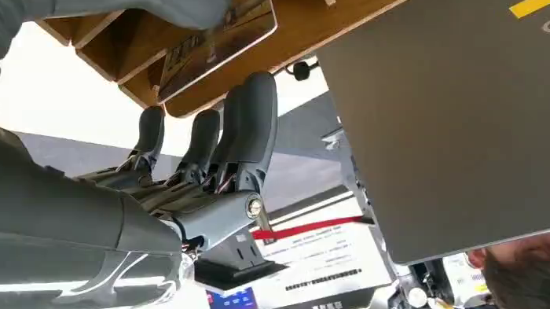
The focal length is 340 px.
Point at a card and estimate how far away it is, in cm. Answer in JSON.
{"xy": [218, 39], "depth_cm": 13.0}
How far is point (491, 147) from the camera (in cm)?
21.9
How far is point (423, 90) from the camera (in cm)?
26.0
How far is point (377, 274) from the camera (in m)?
5.66
